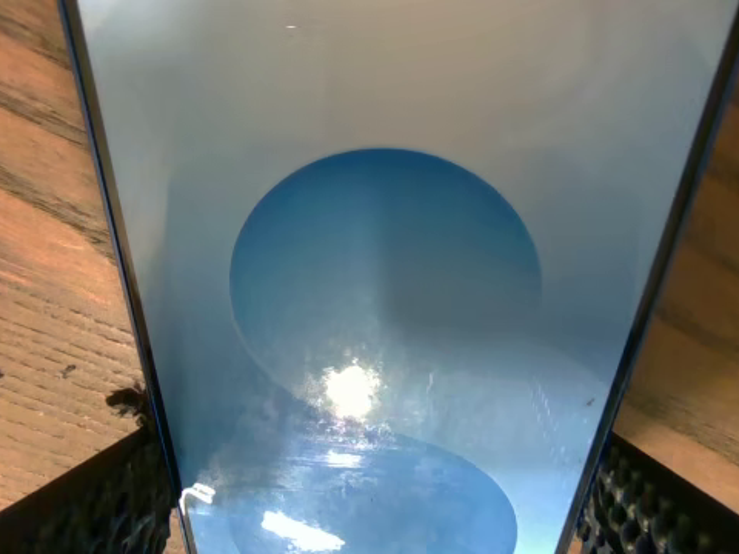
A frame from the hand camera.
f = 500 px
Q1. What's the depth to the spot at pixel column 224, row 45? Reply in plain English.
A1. Around 0.063m.

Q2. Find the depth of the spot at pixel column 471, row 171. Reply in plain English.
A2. Somewhere near 0.069m.

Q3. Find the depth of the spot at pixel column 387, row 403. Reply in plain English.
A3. The camera is 0.088m from the spot at pixel column 387, row 403.

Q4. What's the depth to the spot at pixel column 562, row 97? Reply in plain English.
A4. Somewhere near 0.064m.

